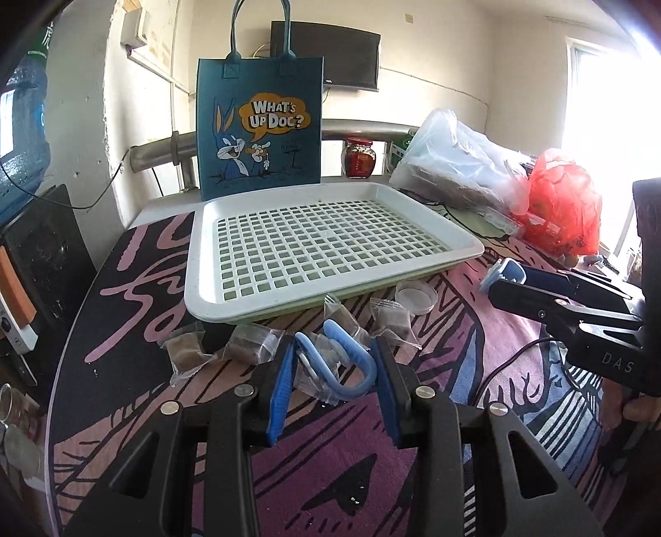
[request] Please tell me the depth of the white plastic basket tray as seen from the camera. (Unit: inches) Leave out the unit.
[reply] 10.4
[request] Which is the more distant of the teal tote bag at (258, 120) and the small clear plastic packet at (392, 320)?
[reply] teal tote bag
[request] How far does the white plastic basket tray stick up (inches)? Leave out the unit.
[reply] 1.5
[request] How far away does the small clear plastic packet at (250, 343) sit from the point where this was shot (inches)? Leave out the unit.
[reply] 6.4
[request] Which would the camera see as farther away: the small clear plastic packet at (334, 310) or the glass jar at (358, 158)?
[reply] glass jar
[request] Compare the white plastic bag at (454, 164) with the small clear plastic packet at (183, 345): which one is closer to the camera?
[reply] small clear plastic packet
